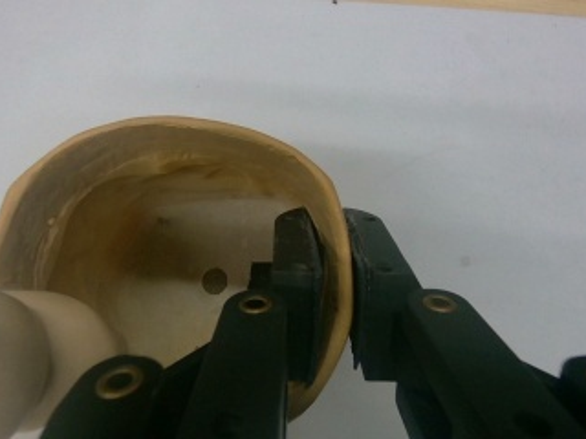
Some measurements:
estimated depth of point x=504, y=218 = 16 cm.
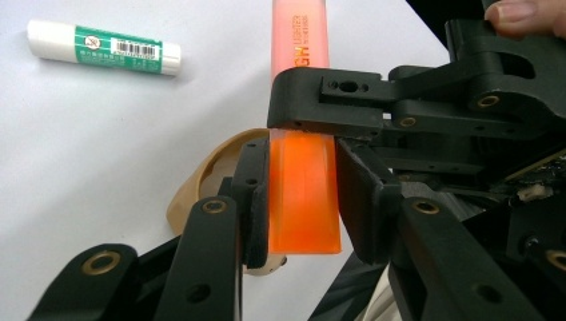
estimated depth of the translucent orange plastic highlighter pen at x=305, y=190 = 9 cm.
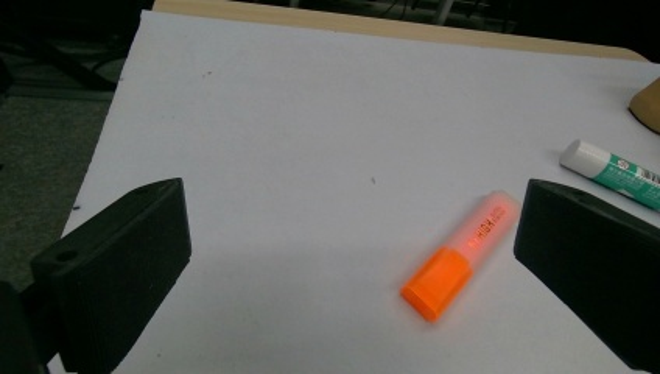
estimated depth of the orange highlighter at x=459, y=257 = 20 cm.
